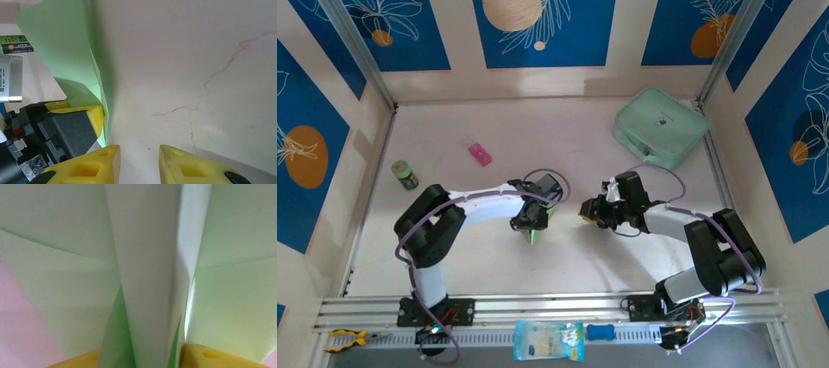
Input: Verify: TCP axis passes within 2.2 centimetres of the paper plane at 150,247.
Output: no
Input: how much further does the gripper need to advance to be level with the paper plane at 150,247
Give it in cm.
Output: 0.6 centimetres
